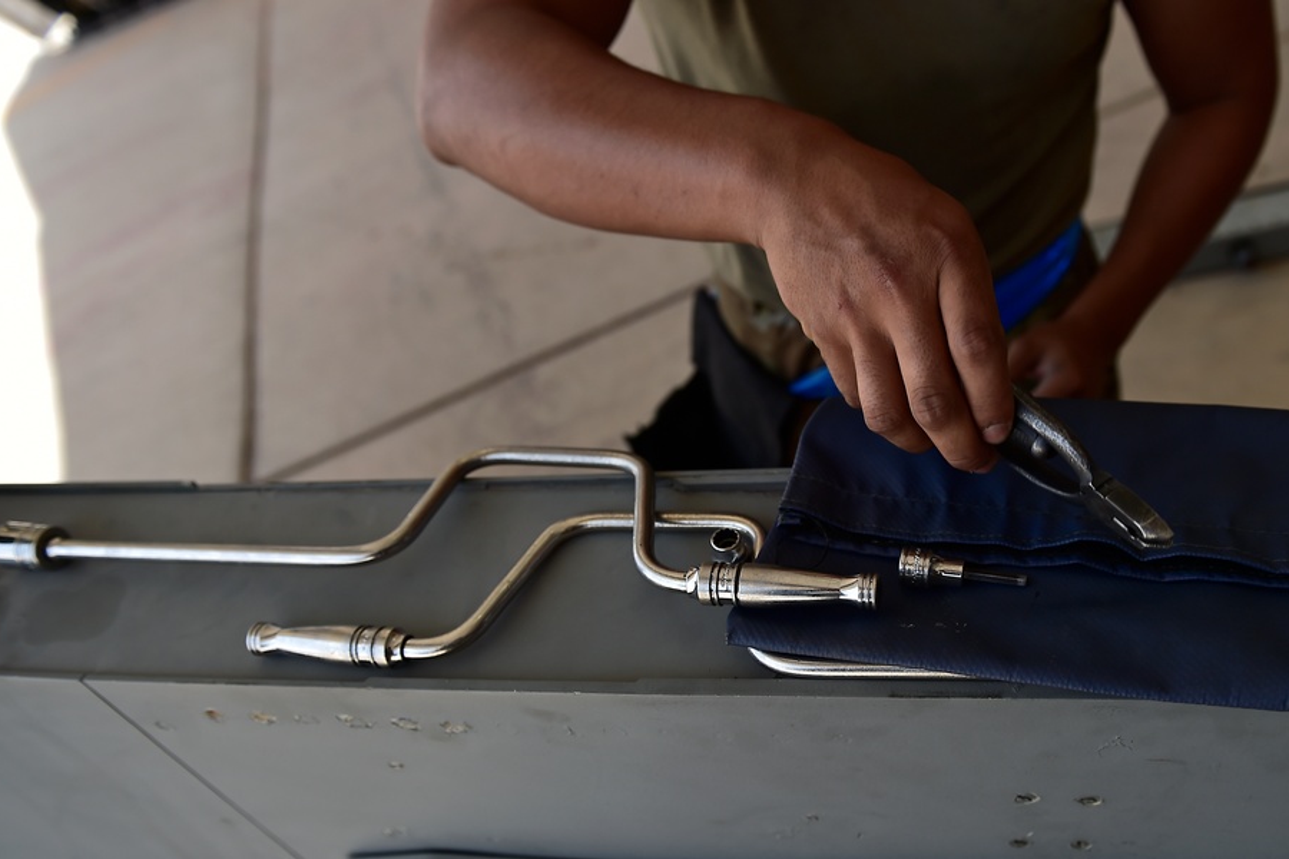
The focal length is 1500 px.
Less than 2000 millimetres between the lens and the chrome rod seen at (479, 620)? True or false?

true

Could you estimate how far the knurled metal grip seen at (779, 586) is from the camera? Roughly is fine.

737 millimetres

how far is the metal tool seen at (1083, 477) from the spot at pixel (234, 530) in real life
Roughly is fine.

510 millimetres

Find the distance between the chrome rod seen at (479, 620) and the knurled metal grip seen at (779, 586). Roughly is fine.

176 millimetres

The metal tool seen at (1083, 477) vs the spot at pixel (234, 530), which is nearer the lens?

the metal tool seen at (1083, 477)

Depth estimate for the spot at pixel (894, 381), please. Roughly is fine.

735 millimetres

